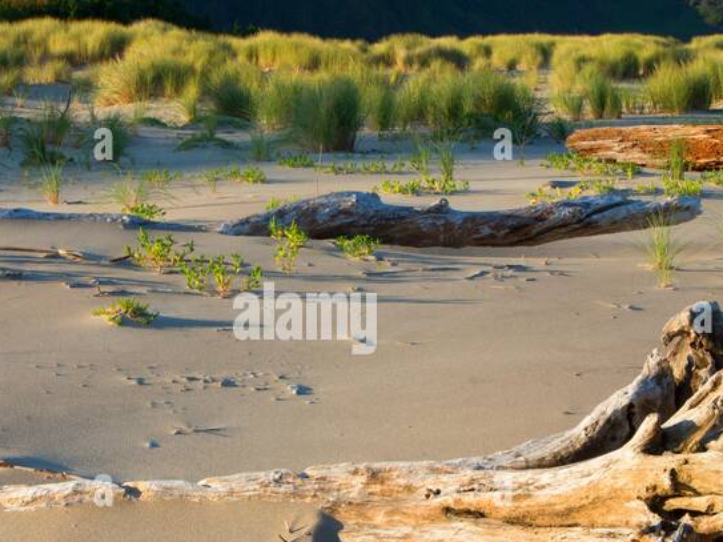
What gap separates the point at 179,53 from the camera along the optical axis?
792 inches

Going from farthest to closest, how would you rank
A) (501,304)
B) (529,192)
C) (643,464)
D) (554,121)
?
(554,121) → (529,192) → (501,304) → (643,464)

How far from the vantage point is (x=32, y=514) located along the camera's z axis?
3541 mm

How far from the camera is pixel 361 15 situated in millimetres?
75672

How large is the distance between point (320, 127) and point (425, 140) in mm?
1159

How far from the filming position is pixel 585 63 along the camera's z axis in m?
21.2

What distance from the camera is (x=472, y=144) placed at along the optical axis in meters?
12.8

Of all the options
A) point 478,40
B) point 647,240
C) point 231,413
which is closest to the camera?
point 231,413

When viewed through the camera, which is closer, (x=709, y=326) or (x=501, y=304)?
(x=709, y=326)

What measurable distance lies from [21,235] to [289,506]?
14.5 ft

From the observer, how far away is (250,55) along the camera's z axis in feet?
71.7

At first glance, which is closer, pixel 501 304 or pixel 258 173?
pixel 501 304

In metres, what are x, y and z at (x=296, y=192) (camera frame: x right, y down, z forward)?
(-0.49, -0.59, 9.92)

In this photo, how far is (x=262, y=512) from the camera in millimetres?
3550

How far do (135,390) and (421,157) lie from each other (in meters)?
6.25

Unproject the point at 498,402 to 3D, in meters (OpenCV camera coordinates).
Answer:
(0.51, 0.49, 4.84)

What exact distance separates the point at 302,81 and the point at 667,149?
5.33 meters

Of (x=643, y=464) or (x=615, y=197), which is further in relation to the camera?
(x=615, y=197)

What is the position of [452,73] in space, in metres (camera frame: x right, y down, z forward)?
(1.10, -2.40, 16.39)

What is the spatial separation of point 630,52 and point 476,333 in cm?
1690

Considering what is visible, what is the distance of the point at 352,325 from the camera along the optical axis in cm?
605

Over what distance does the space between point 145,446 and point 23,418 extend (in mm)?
540

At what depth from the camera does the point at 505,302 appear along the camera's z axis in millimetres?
6515
